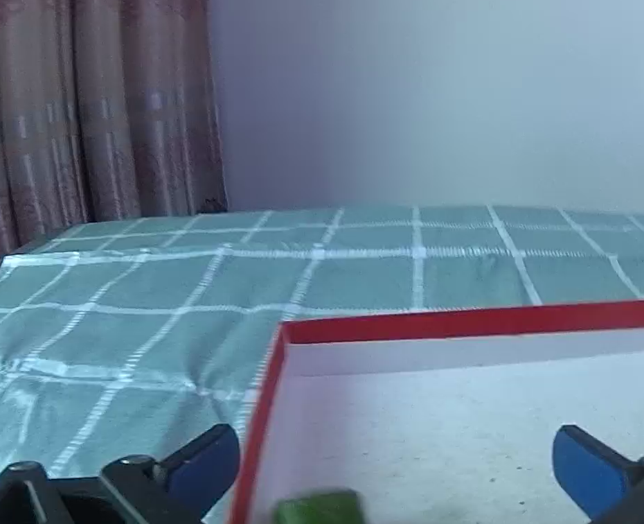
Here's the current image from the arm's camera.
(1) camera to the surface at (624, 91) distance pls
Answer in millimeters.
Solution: 894 mm
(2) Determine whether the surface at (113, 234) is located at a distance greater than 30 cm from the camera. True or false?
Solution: true
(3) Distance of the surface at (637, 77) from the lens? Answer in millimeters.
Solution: 870 mm
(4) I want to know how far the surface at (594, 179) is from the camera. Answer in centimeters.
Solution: 98.4 cm
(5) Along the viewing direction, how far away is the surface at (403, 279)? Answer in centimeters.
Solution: 40.9 cm
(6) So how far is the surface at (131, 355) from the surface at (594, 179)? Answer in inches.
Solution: 39.2 in
